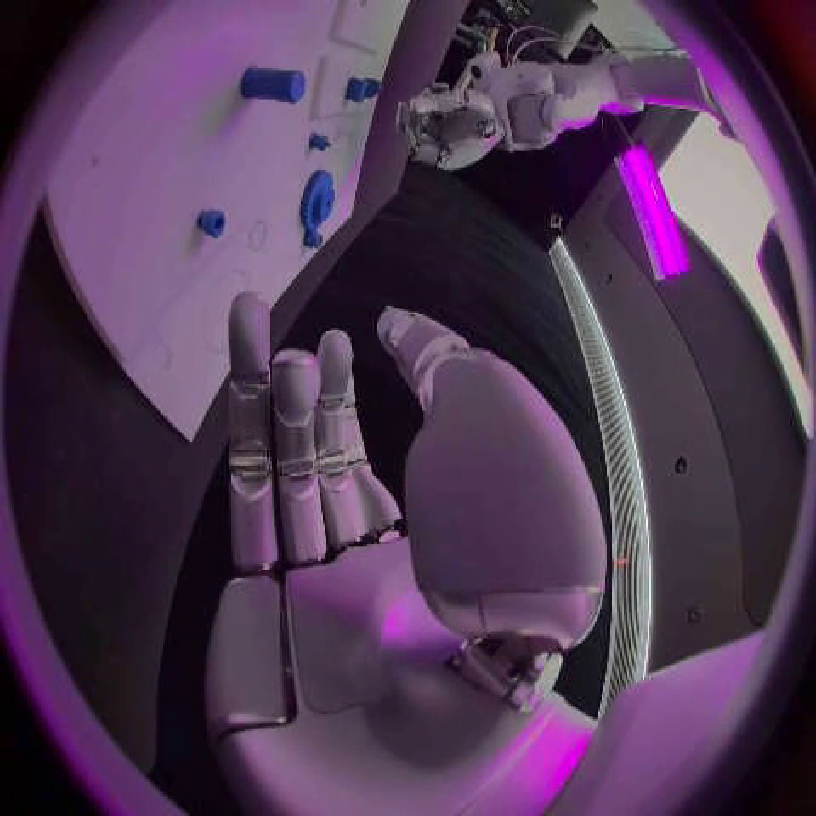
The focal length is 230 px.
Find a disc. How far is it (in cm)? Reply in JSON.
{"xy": [317, 194], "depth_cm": 20.9}
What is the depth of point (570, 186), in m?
1.596
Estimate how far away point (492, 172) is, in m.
1.845
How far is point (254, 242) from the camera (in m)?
0.164
